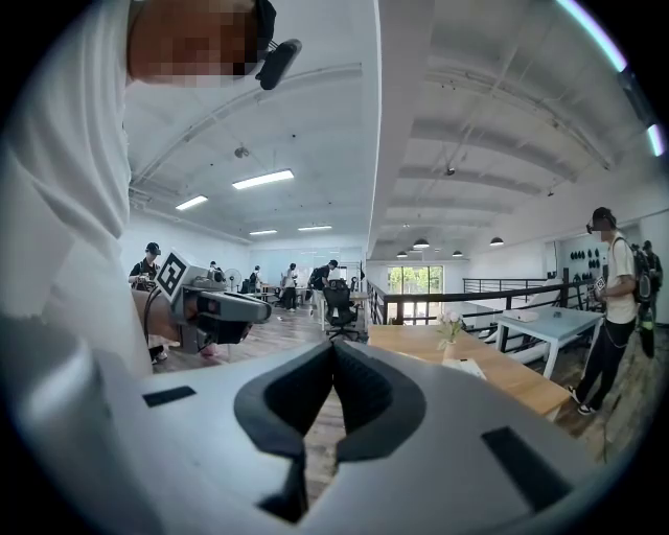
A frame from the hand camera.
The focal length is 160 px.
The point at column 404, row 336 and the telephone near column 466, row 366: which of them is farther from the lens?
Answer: the point at column 404, row 336
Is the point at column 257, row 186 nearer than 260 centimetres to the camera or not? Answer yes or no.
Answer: no
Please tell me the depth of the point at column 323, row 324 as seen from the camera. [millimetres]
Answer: 3182 millimetres
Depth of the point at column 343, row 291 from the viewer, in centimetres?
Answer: 263.3 centimetres
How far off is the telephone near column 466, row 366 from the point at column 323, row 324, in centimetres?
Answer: 293.0 centimetres
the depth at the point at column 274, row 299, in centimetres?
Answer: 597.9 centimetres
